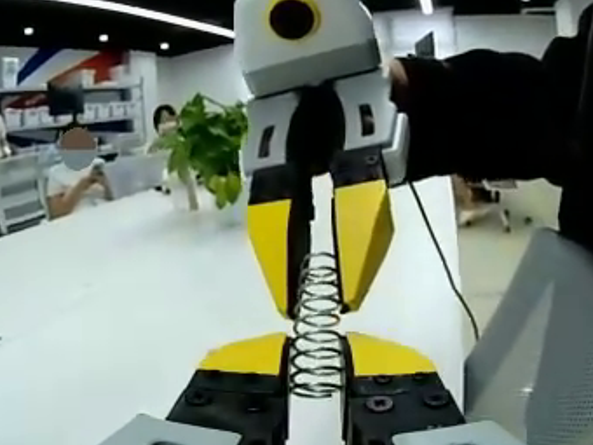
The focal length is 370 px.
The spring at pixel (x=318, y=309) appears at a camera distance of 122 mm.
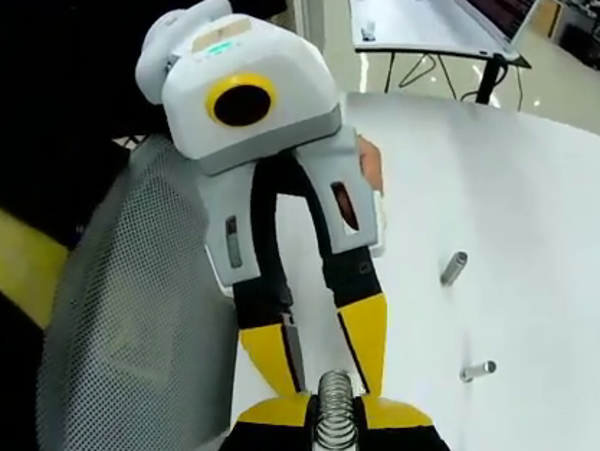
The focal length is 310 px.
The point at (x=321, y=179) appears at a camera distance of 146 mm.
